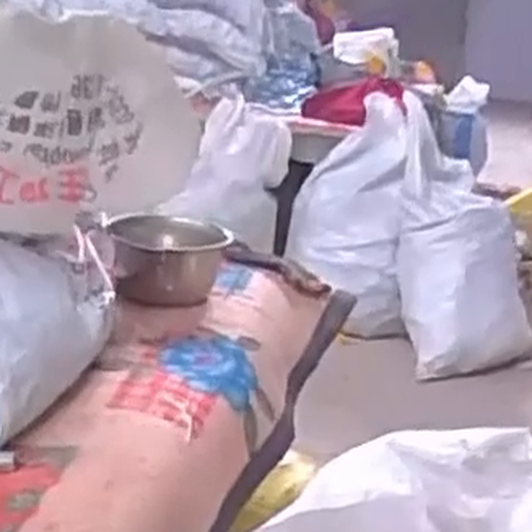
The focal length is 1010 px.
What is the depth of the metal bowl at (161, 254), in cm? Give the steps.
Endpoints: (109, 240), (234, 240)
Physical size ≈ 12.4 cm
Size in the image = 234 − 109 = 125 px
Depth = focal length × physical size / size in the image = 1010 × 12.4 / 125 = 100.2 cm
